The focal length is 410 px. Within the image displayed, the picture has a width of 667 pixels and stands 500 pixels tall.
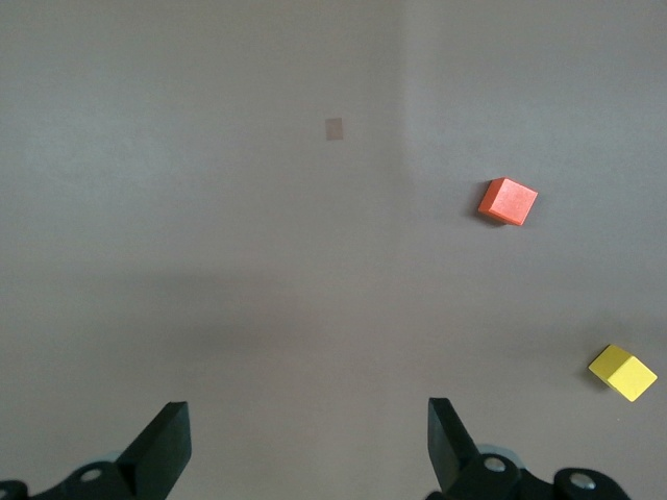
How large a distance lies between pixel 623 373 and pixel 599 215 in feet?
0.731

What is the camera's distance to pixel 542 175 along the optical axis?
0.568 metres

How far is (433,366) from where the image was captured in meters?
0.606

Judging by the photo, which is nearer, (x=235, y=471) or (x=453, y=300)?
(x=453, y=300)

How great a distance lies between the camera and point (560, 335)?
23.46 inches

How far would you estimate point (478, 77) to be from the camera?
0.554 metres

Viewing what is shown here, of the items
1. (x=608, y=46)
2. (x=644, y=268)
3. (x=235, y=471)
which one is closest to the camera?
(x=608, y=46)

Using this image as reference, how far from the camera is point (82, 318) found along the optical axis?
0.610 metres

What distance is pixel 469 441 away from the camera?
0.386ft

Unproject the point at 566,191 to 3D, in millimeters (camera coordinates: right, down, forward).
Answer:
(326, -90, 570)

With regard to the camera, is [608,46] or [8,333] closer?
[608,46]

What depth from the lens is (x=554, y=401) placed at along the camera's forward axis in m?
0.608

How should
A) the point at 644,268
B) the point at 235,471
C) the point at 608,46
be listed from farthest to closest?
the point at 235,471 > the point at 644,268 > the point at 608,46

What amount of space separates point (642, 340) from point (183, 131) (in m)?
0.736

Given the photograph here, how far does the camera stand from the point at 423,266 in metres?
0.588

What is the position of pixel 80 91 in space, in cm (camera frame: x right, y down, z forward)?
(-36.4, -23.3, 56.9)

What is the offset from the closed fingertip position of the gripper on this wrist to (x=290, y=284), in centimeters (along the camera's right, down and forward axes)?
(-5.8, -1.8, 43.2)

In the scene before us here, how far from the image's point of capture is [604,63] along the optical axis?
547 millimetres

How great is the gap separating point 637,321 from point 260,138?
2.008ft

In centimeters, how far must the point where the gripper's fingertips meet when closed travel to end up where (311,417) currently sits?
49.4

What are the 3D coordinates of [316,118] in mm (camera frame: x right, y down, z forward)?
(-29, -192, 566)

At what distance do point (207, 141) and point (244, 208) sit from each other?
0.355 ft

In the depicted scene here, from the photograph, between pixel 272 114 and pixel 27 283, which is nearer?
pixel 272 114

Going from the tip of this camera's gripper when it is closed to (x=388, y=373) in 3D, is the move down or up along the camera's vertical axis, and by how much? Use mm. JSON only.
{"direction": "down", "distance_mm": 117}

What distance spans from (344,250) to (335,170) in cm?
11.5

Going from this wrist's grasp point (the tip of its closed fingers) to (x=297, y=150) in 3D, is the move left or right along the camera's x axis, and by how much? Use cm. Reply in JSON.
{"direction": "left", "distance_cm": 4.5}

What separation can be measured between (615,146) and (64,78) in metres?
0.783
